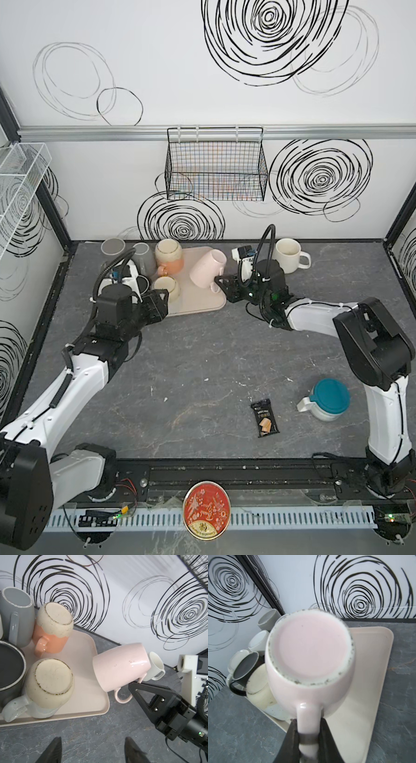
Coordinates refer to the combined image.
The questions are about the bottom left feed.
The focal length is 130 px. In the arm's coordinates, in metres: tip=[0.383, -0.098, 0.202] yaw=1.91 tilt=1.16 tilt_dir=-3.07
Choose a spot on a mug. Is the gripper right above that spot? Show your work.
Mug: at (121, 668)
Where the gripper would land: (36, 758)
Offset right in the picture ≈ 0.091 m
Offset up in the picture ≈ 0.125 m
Picture right, in the arm's axes = (cos(yaw), sin(yaw)) = (cos(1.91), sin(1.91)) = (-0.333, 0.943)
Picture up, in the arm's axes = (-sin(yaw), cos(yaw)) = (-0.943, -0.333)
Move = offset right * picture right + offset up * picture up = 0.091 * (-0.333, 0.943) + 0.125 * (-0.943, -0.333) = (-0.148, 0.044) m
Goal = tip + move = (0.383, -0.098) + (-0.148, 0.044) = (0.235, -0.054) m
Length of the move = sqrt((-0.148)^2 + 0.044^2) = 0.154 m
Lined up (within 0.02 m)? 0.154 >= 0.02, so no
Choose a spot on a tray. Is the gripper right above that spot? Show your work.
Tray: at (88, 657)
Where the gripper would land: (36, 758)
Offset right in the picture ≈ 0.100 m
Offset up in the picture ≈ 0.265 m
Picture right, in the arm's axes = (cos(yaw), sin(yaw)) = (cos(1.91), sin(1.91)) = (-0.333, 0.943)
Picture up, in the arm's axes = (-sin(yaw), cos(yaw)) = (-0.943, -0.333)
Move = offset right * picture right + offset up * picture up = 0.100 * (-0.333, 0.943) + 0.265 * (-0.943, -0.333) = (-0.283, 0.006) m
Goal = tip + move = (0.383, -0.098) + (-0.283, 0.006) = (0.100, -0.092) m
Length of the move = sqrt((-0.283)^2 + 0.006^2) = 0.283 m
Lined up (within 0.02 m)? 0.283 >= 0.02, so no
